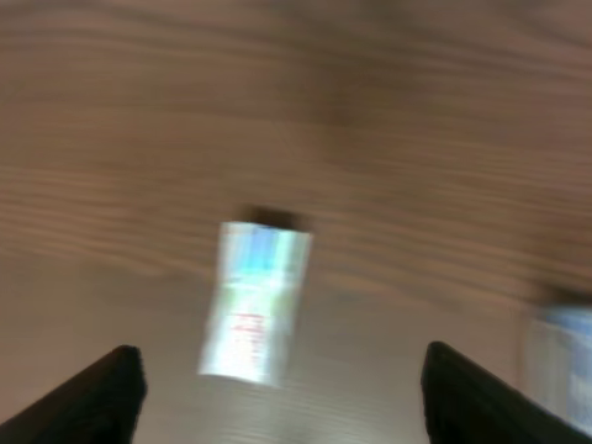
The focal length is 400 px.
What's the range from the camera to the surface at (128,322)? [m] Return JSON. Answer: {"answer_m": 0.337}
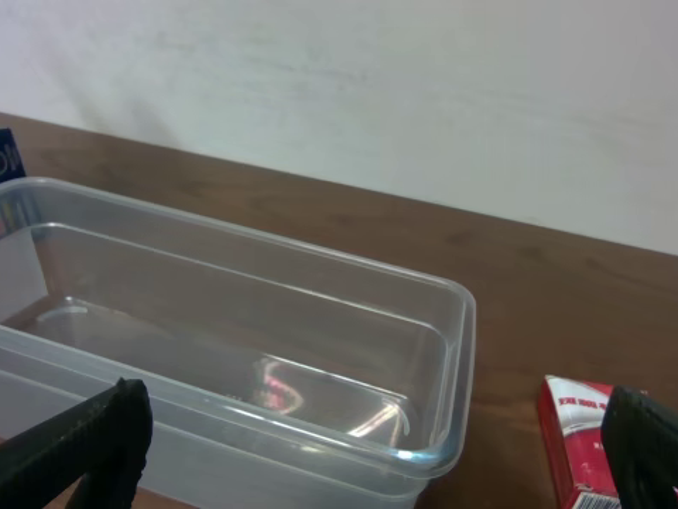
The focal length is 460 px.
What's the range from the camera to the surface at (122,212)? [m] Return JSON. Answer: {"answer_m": 0.337}
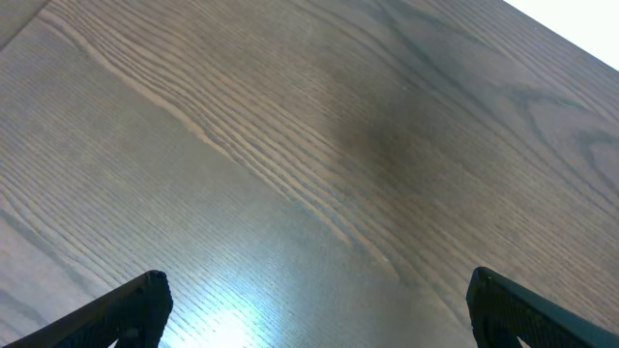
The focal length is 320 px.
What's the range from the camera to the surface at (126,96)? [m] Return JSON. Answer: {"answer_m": 0.343}
